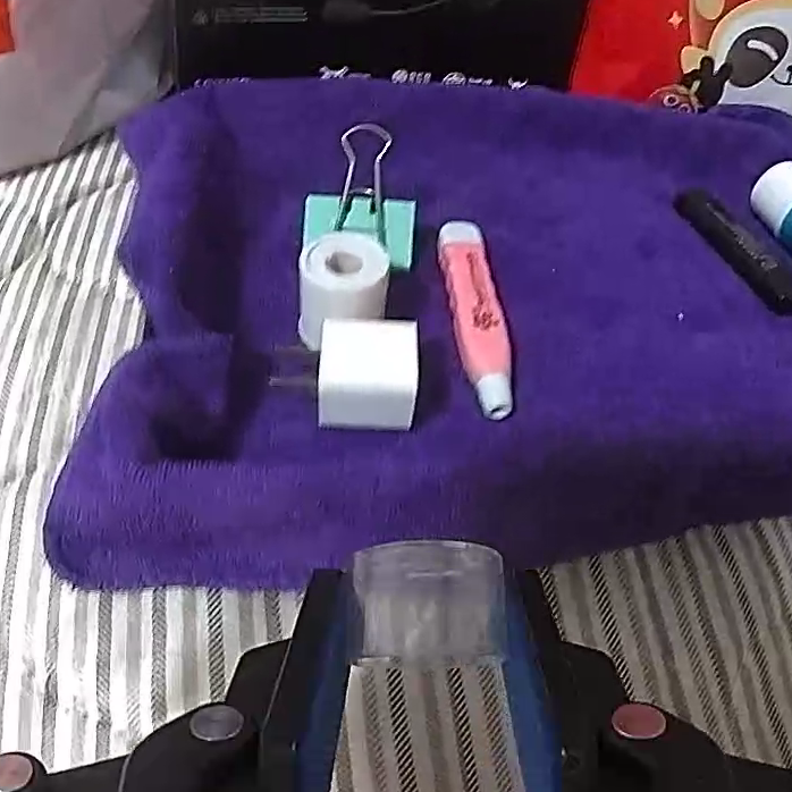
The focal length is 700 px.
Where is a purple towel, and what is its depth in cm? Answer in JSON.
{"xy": [671, 405], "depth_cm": 23.8}
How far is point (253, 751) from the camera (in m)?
0.076
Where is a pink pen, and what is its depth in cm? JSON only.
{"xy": [481, 334], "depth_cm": 23.1}
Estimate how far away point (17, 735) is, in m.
0.148
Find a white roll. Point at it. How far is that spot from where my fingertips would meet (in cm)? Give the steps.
Where the fingertips would meet: at (421, 593), depth ≈ 13.1 cm
White roll: at (343, 272), depth ≈ 22.6 cm
Forward = object depth − fingertip depth = 22.6 − 13.1 = 9.5 cm
Right of the fingertips ≈ -2.6 cm
Down from the fingertips ≈ -8.1 cm
Straight-line distance = √(forward² + right² + down²) = √(9.5² + (-2.6)² + (-8.1)²) = 12.8 cm
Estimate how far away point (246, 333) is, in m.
0.233
